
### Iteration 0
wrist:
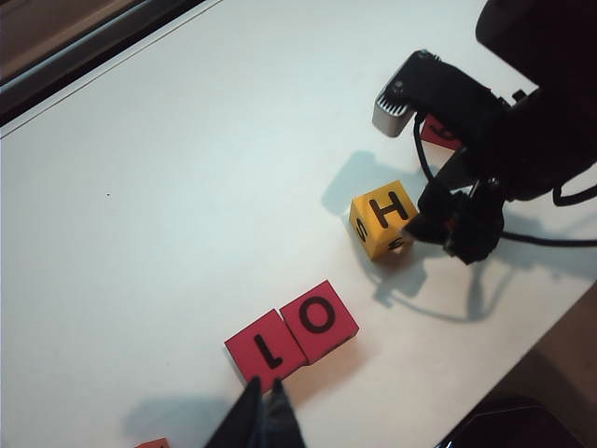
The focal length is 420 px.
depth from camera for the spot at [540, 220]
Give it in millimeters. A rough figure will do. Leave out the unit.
443


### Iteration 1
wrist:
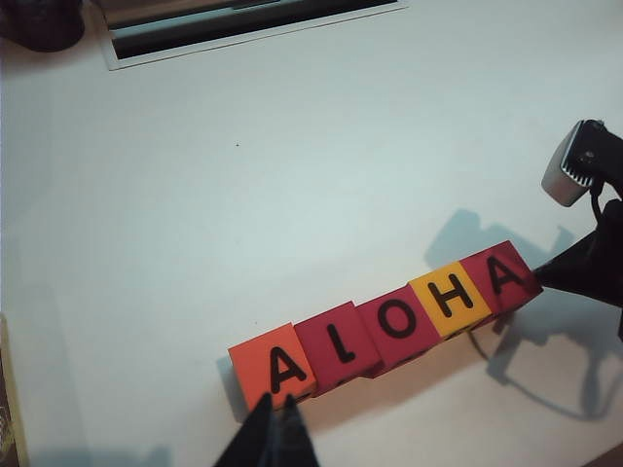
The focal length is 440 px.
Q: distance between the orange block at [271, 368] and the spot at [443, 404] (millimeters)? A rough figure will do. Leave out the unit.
154

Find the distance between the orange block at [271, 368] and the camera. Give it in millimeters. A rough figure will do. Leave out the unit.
325


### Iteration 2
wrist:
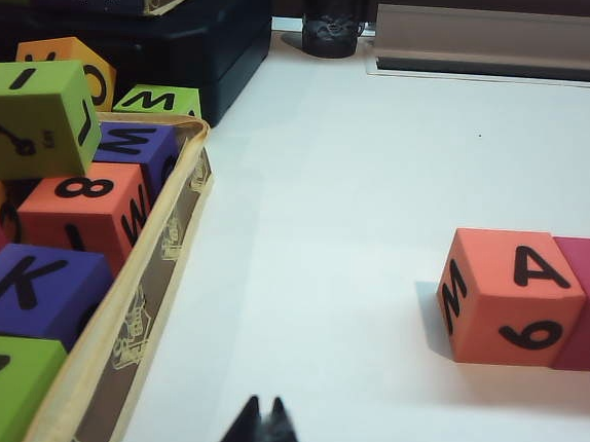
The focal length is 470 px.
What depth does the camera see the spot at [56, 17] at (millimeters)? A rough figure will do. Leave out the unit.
406

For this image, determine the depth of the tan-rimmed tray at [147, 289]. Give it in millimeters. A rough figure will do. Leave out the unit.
249

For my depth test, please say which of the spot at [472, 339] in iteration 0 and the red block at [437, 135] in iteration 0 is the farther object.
red block at [437, 135] in iteration 0

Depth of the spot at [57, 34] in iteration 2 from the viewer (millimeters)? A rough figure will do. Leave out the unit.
402

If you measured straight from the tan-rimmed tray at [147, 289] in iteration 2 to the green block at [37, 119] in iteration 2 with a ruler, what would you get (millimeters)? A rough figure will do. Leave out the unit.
110

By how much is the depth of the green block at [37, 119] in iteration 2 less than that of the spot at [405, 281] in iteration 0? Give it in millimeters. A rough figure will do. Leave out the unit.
168

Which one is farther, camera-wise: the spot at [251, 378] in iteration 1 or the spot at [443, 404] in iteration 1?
spot at [443, 404] in iteration 1

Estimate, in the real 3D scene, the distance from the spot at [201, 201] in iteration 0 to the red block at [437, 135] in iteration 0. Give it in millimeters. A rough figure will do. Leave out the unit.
275

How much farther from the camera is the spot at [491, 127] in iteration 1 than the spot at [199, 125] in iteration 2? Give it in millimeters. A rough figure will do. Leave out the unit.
175

